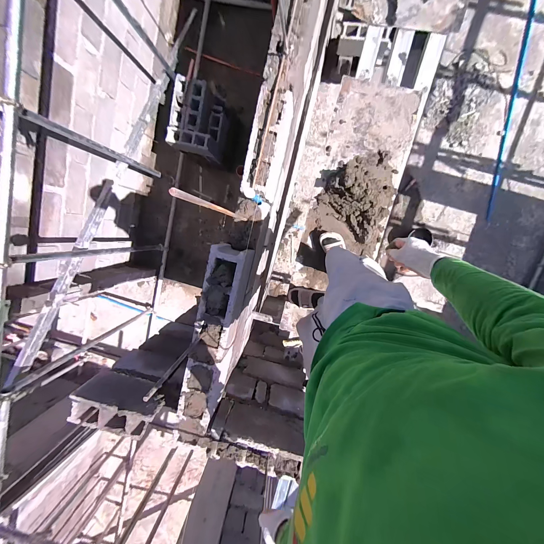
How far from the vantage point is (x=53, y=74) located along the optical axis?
58.97 inches

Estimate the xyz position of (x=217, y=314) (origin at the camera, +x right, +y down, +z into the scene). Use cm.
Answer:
(-19.5, 15.2, 86.0)

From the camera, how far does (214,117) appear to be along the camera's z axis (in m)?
2.066

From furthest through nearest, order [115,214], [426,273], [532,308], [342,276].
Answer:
[115,214] → [342,276] → [426,273] → [532,308]

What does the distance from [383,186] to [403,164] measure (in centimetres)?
14.4

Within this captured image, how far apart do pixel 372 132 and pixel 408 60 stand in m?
0.346

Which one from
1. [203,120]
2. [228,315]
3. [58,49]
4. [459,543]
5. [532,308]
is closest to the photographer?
[459,543]

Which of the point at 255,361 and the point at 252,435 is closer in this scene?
the point at 252,435

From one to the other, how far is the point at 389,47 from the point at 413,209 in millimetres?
1747

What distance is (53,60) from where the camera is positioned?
1.479m

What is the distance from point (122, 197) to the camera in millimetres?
2337

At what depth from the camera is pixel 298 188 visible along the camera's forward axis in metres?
2.572

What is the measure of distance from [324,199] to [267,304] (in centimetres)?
168.4

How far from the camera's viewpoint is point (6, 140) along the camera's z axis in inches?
42.77

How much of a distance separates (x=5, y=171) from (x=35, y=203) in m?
0.558

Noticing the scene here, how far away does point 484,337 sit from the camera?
348mm

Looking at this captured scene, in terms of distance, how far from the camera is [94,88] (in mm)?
1780

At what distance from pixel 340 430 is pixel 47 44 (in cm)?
236.7

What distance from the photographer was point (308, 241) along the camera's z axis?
131.4 cm

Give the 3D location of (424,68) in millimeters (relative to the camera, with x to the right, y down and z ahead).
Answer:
(705, -946, 1123)

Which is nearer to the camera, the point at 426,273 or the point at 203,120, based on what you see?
the point at 426,273

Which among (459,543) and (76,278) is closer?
(459,543)

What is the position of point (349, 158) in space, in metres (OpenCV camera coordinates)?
(0.388, -0.568, 1.218)
